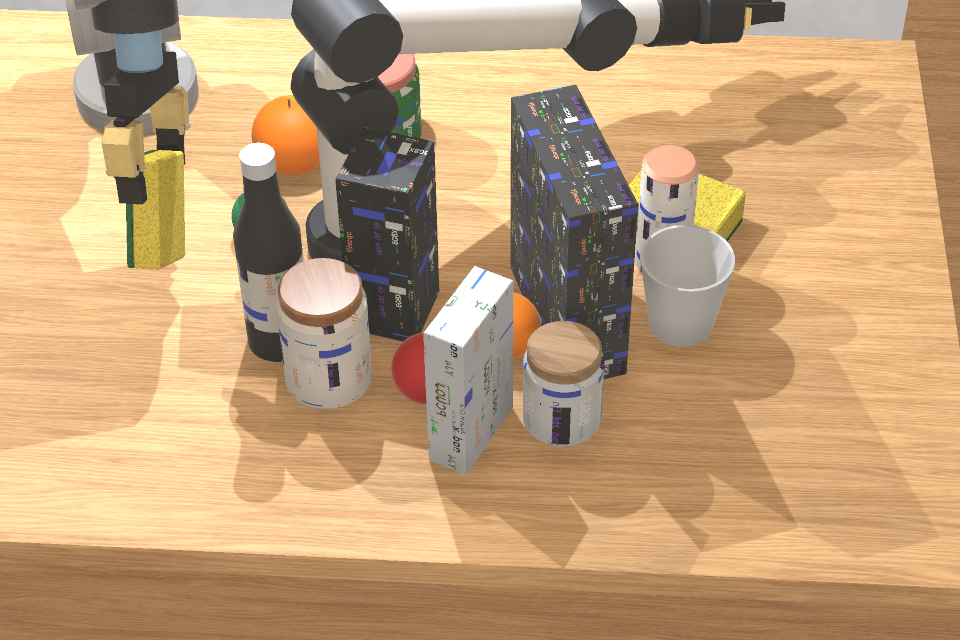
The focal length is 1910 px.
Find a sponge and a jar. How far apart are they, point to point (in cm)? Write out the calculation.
Sponge: at (158, 214), depth ≈ 173.7 cm
Jar: at (324, 333), depth ≈ 165.9 cm
Gap in the image plane ≈ 19.1 cm
Depth gap = 173.7 − 165.9 = 7.8 cm
Total distance = √(gap in the image plane² + depth gap²) = √(19.1² + 7.8²) = 20.6 cm
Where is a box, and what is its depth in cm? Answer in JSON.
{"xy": [469, 369], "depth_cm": 159.4}
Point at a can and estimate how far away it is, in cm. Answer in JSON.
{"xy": [666, 192], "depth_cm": 175.9}
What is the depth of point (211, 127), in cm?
200.9
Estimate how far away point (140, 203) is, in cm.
171.0
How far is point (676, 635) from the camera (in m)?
2.634
